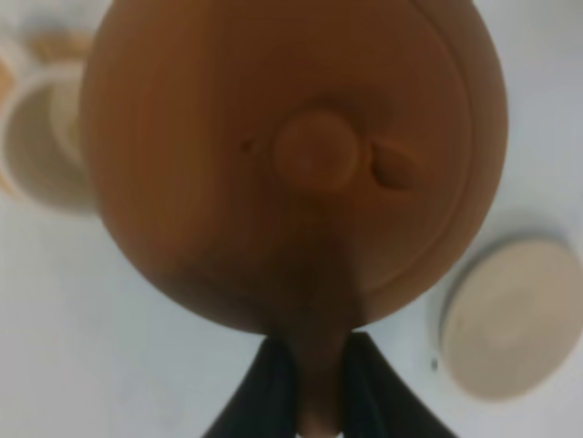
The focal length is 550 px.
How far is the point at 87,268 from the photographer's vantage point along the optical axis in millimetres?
235

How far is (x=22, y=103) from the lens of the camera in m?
0.210

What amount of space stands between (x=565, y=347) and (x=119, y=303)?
28.6cm

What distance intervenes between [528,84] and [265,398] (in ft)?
0.895

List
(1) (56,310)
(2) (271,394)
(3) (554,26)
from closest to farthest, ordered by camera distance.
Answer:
(2) (271,394), (1) (56,310), (3) (554,26)

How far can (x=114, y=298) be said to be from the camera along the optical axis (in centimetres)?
24.2

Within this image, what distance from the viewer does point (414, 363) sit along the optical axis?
1.052ft

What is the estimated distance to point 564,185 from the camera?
33.0 cm

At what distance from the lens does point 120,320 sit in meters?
0.246

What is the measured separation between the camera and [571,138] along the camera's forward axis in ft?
1.062

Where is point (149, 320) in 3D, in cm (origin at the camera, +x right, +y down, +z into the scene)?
(-6.4, 4.5, 25.1)

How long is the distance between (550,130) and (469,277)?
95 mm

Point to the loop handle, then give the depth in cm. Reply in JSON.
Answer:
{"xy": [314, 388], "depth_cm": 10.6}

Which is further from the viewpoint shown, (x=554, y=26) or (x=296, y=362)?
(x=554, y=26)

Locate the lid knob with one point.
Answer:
[314,151]

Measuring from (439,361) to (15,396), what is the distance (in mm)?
225

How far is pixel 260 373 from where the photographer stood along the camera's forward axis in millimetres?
98

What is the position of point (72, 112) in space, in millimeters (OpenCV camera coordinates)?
(-85, -43, 217)

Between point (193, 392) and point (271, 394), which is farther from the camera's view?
point (193, 392)
